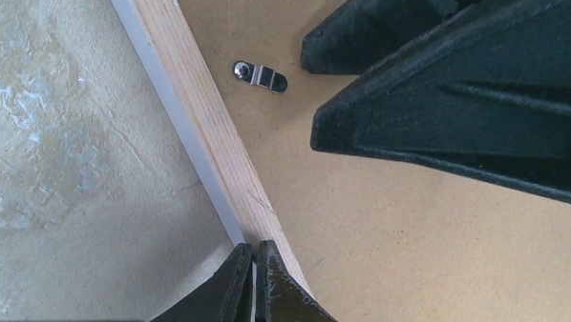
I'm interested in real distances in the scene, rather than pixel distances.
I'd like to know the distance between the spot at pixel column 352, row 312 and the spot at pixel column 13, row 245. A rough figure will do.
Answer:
0.14 metres
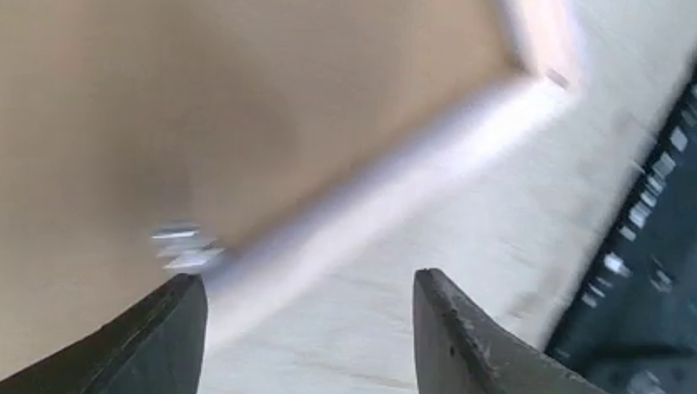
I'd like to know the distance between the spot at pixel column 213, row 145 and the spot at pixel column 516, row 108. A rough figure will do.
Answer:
0.09 metres
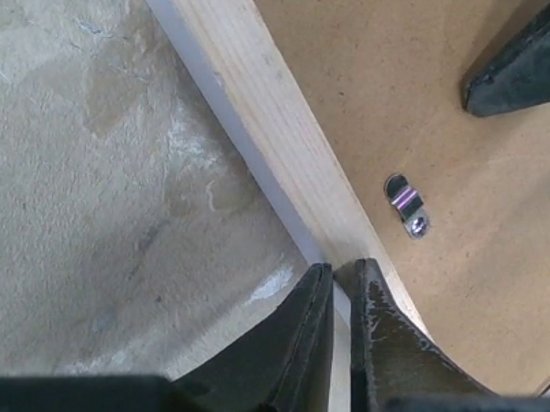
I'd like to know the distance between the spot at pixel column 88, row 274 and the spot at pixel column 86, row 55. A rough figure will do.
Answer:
0.05 metres
